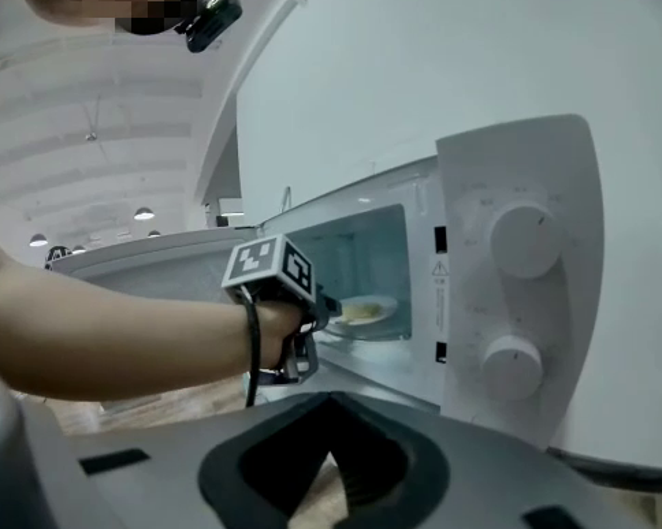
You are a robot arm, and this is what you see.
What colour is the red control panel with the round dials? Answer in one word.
White
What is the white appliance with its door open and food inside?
It is a microwave oven.
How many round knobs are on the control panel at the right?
There are two round knobs on the control panel.
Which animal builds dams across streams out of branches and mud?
Beavers build dams out of branches and mud.
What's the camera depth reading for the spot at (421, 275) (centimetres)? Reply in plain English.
The spot at (421, 275) has a depth from the camera of 19.1 cm.
